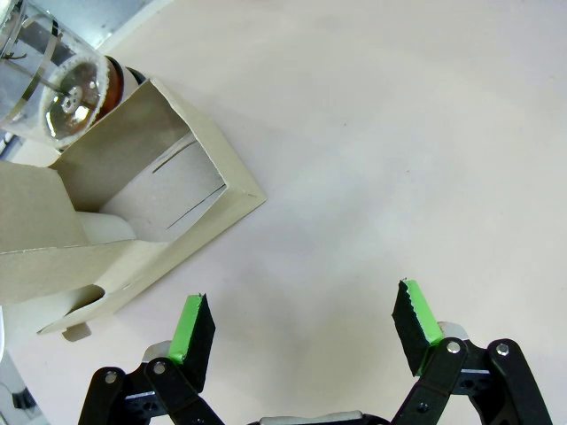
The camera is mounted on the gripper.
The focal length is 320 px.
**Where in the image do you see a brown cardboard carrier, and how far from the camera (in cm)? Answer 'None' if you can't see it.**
x=125, y=142, 20.2cm

